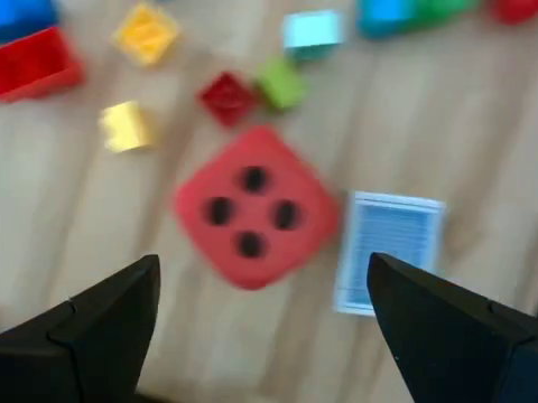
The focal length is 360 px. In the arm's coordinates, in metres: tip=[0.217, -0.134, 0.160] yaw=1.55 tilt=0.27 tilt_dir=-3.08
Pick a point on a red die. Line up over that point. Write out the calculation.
Red die: pixel (254, 209)
Where the gripper would land: (255, 225)
Gap right in the picture ≈ 0.000 m
Gap up in the picture ≈ 0.009 m
Picture right, in the arm's axes = (cos(yaw), sin(yaw)) = (cos(1.55), sin(1.55)) = (0.021, 1.000)
Picture up, in the arm's axes = (-sin(yaw), cos(yaw)) = (-1.000, 0.021)
Move = gap right × picture right + gap up × picture up = 0.000 × (0.021, 1.000) + 0.009 × (-1.000, 0.021) = (-0.009, 0.000) m
Target = tip + move = (0.217, -0.134) + (-0.009, 0.000) = (0.208, -0.134) m
Distance to move = √((-0.009)² + 0.000²) = 0.009 m
Lined up before moving (within 0.02 m)? 0.009 < 0.02, so yes
